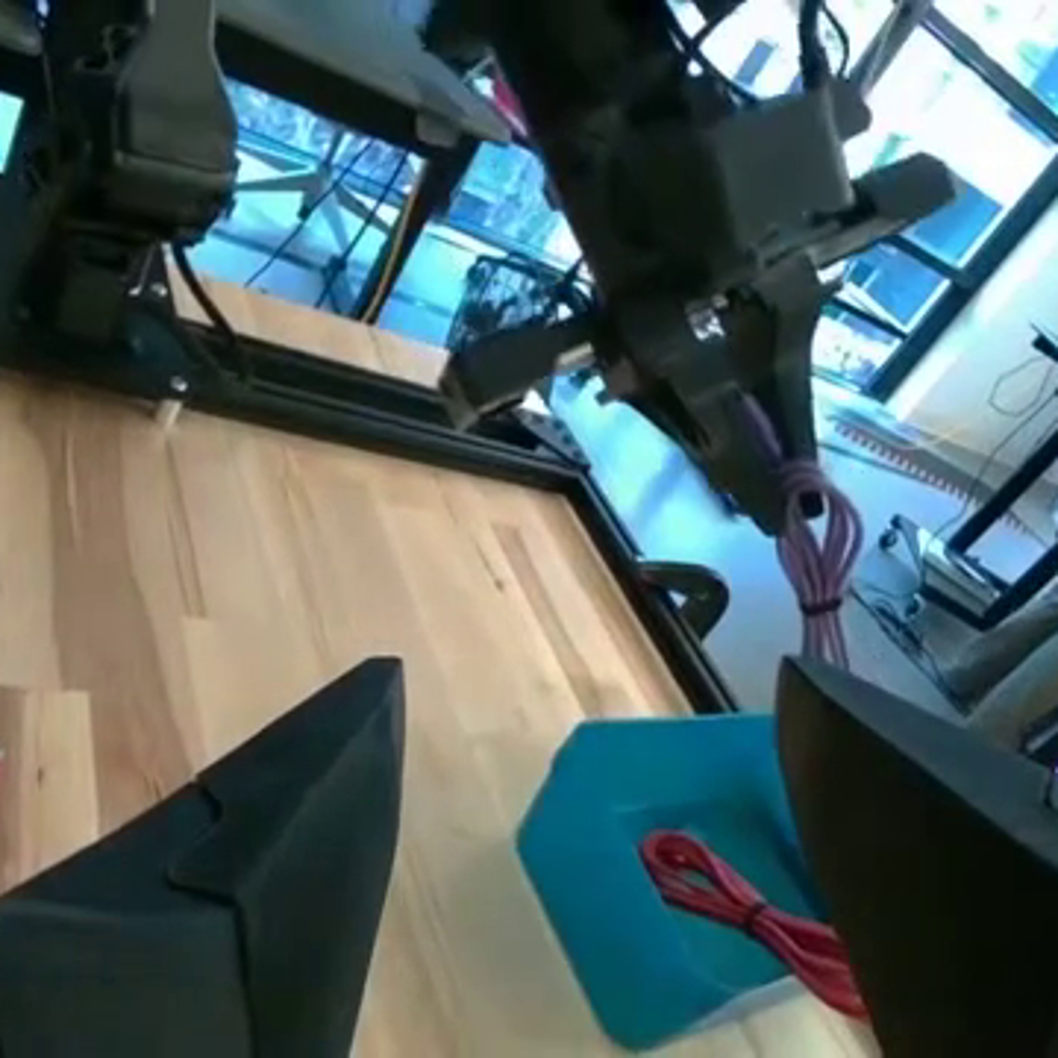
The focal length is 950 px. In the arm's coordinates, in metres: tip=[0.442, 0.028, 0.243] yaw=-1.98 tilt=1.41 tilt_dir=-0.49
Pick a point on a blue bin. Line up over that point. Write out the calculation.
Blue bin: pixel (677, 974)
Going straight down, the gripper lands: below the image
Gap right in the image: about 0.154 m
Gap up in the image: about 0.132 m
Image right, in the arm's axes = (cos(yaw), sin(yaw)) = (cos(-1.98), sin(-1.98)) = (-0.398, -0.917)
Image up, in the arm's axes = (-sin(yaw), cos(yaw)) = (0.917, -0.398)
Move = gap right * image right + gap up * image up = 0.154 * (-0.398, -0.917) + 0.132 * (0.917, -0.398) = (0.060, -0.194) m
New position = tip + move = (0.442, 0.028) + (0.060, -0.194) = (0.502, -0.166) m
Distance to move = sqrt(0.060^2 + (-0.194)^2) = 0.203 m
Lined up before moving (within 0.02 m)? 0.203 >= 0.02, so no
